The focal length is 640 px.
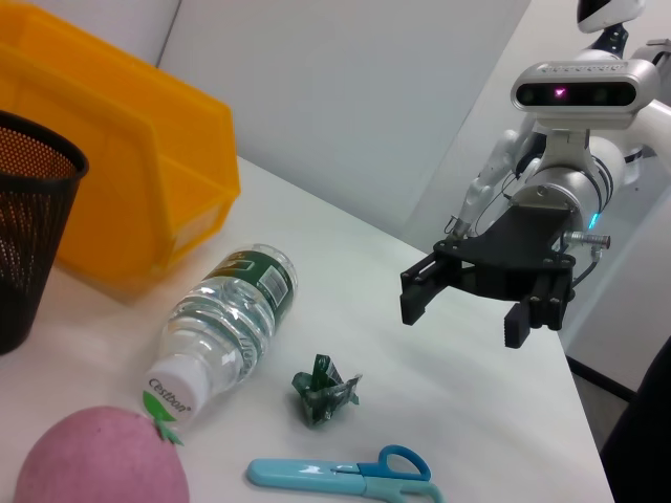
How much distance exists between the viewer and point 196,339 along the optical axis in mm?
341

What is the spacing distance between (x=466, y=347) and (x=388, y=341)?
104 mm

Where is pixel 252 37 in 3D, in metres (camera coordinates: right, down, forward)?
(-0.099, -0.280, 0.828)

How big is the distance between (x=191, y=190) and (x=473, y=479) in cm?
30.3

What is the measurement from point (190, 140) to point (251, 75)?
362mm

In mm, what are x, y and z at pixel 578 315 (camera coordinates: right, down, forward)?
(847, 211, 2185)

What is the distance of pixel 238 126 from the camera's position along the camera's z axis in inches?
34.26

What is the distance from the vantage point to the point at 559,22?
2472mm

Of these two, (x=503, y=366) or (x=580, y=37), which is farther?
(x=580, y=37)

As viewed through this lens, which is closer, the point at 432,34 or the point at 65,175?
the point at 65,175

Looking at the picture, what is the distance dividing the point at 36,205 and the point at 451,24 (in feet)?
2.01

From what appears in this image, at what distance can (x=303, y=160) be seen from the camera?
0.86m

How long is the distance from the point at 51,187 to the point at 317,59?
58.0 centimetres

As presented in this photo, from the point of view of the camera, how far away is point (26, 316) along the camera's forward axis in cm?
33.9

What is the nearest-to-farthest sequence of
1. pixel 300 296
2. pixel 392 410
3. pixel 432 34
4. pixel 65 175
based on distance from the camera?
pixel 65 175
pixel 392 410
pixel 300 296
pixel 432 34

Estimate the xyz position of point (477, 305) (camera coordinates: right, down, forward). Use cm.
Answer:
(17.2, 6.0, 74.1)

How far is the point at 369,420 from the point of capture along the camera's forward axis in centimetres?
43.2

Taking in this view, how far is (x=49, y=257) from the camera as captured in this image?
0.33m

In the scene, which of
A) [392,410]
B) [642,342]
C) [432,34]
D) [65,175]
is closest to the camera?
[65,175]

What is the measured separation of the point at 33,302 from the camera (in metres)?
0.34

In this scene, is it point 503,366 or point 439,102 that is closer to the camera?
point 503,366

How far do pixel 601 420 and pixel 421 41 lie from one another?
2.44 metres

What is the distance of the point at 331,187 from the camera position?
86.8cm
